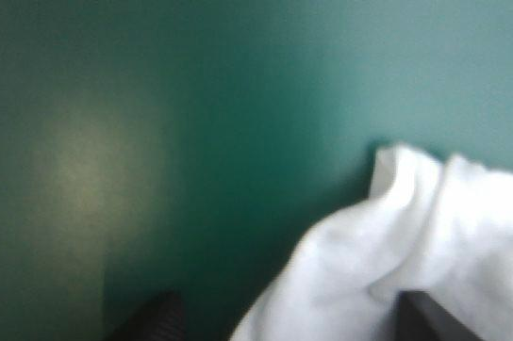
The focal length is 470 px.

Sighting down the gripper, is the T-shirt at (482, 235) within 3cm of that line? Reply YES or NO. NO
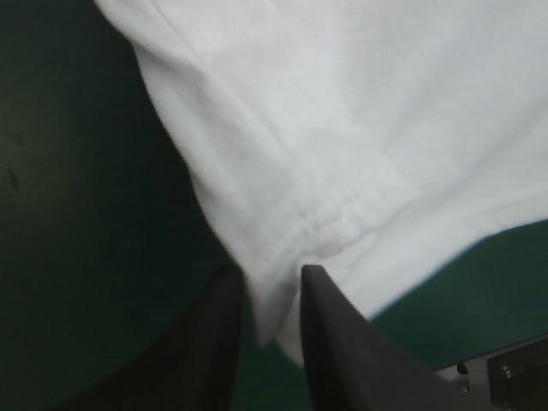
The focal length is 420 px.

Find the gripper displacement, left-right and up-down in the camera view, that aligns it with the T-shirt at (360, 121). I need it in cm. The in-plane displacement between the gripper axis and the T-shirt at (360, 121) amounts to 3.5cm right and 3.5cm up.
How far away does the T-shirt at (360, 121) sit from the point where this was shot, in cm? The T-shirt at (360, 121) sits 17.2cm from the camera.
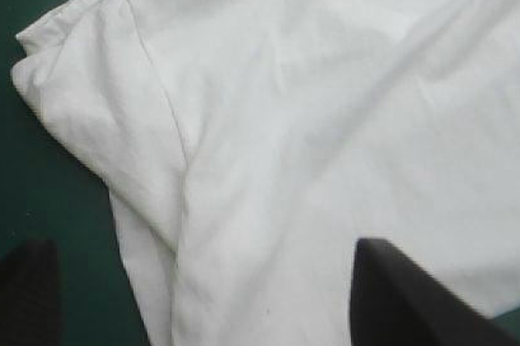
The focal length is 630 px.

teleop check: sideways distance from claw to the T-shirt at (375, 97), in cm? To be in line with the T-shirt at (375, 97), the fingertips should slide 10.8cm right.
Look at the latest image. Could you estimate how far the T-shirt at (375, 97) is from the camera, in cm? The T-shirt at (375, 97) appears at a camera distance of 39.6cm.
